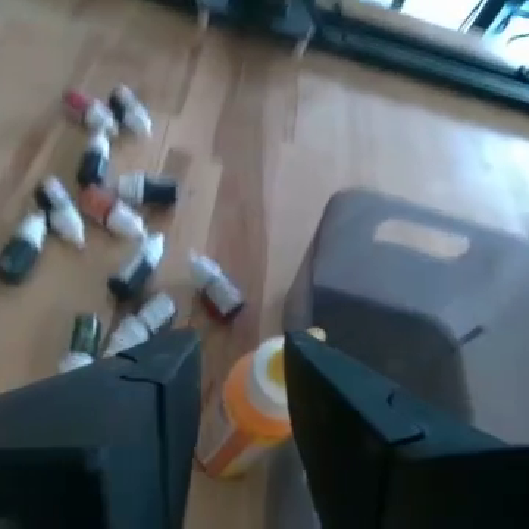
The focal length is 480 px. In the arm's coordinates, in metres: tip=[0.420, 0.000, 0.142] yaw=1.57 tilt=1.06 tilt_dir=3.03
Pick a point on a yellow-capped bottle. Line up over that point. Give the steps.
Yellow-capped bottle: at (249, 409)
Spot straight below the gripper: (162, 503)
Offset right in the image ≈ 0.020 m
Offset up in the image ≈ 0.014 m
Image right, in the arm's axes = (cos(yaw), sin(yaw)) = (cos(1.57), sin(1.57)) = (0.001, 1.000)
Image up, in the arm's axes = (-sin(yaw), cos(yaw)) = (-1.000, 0.001)
Move = offset right × image right + offset up × image up = 0.020 × (0.001, 1.000) + 0.014 × (-1.000, 0.001) = (-0.014, 0.020) m
New position = tip + move = (0.420, 0.000) + (-0.014, 0.020) = (0.406, 0.020) m
Distance to move = √((-0.014)² + 0.020²) = 0.024 m
Lined up before moving (within 0.02 m)? 0.024 ≥ 0.02, so no
